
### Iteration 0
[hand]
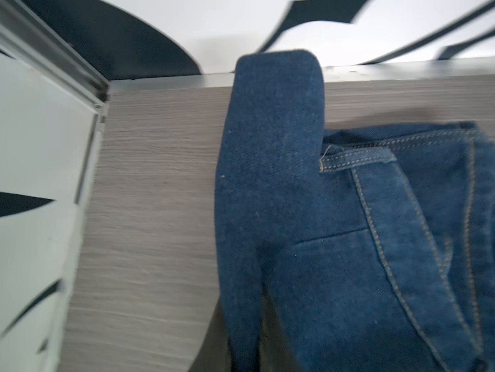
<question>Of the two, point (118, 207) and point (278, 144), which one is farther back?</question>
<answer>Point (118, 207).</answer>

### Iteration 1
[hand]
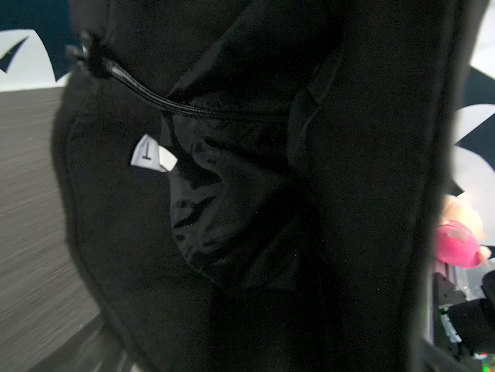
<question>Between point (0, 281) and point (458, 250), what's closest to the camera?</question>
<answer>Point (0, 281).</answer>
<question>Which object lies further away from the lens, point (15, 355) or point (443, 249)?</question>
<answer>Point (443, 249).</answer>
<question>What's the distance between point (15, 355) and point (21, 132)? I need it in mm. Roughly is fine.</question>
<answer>273 mm.</answer>
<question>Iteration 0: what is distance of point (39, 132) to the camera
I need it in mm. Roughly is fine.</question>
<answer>233 mm.</answer>

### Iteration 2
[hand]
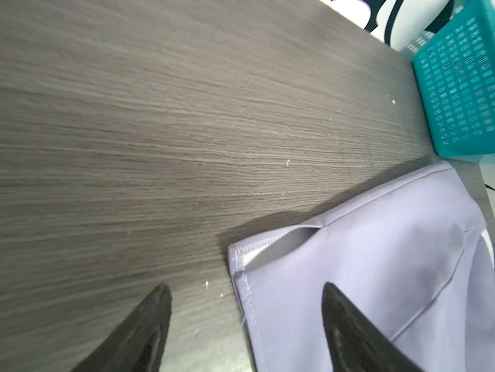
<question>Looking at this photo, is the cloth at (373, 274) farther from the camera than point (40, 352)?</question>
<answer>Yes.</answer>
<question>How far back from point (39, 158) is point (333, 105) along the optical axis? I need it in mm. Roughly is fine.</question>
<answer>143 mm.</answer>
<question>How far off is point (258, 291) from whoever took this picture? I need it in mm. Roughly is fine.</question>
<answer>138 mm.</answer>
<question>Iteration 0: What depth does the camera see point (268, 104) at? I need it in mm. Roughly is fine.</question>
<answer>107 mm.</answer>
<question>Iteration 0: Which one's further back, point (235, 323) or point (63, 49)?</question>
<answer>Point (63, 49).</answer>
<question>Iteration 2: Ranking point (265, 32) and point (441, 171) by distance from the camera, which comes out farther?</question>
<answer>Point (441, 171).</answer>
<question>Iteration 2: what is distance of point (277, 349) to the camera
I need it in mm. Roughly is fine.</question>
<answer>138 mm.</answer>
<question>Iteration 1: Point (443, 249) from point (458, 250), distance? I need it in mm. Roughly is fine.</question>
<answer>23 mm.</answer>
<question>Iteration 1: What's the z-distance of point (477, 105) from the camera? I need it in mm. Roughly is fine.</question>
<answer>456 mm.</answer>
